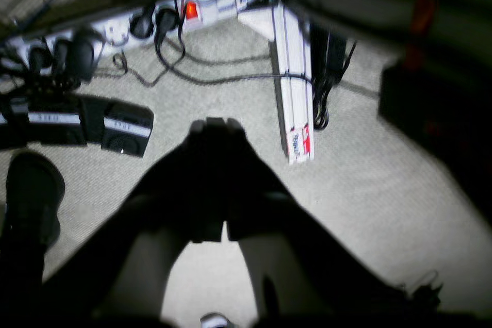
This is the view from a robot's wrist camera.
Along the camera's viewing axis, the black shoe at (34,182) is 56.2 cm out.
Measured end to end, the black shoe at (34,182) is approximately 18.5 cm.
